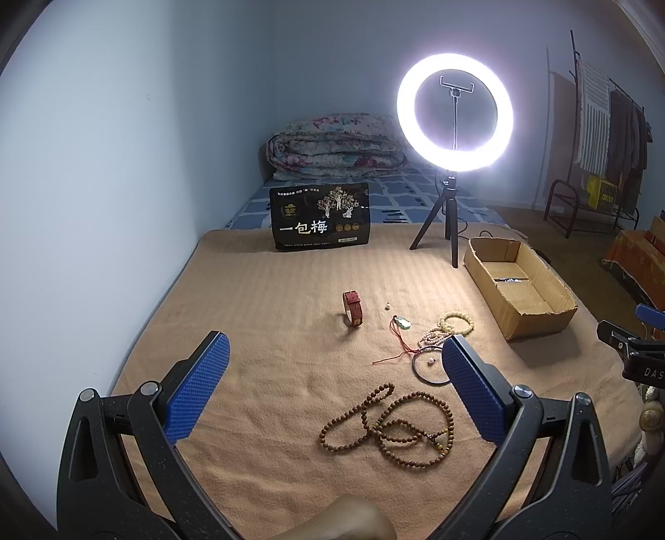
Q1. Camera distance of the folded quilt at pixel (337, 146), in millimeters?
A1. Looks like 1167 mm.

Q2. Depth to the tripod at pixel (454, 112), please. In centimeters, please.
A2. 42.0 cm from the camera.

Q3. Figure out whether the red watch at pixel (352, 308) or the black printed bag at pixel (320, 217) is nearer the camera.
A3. The red watch is closest.

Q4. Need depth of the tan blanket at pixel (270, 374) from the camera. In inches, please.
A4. Maybe 13.2 in.

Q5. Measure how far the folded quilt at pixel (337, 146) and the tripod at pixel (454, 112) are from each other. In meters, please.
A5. Roughly 0.823 m.

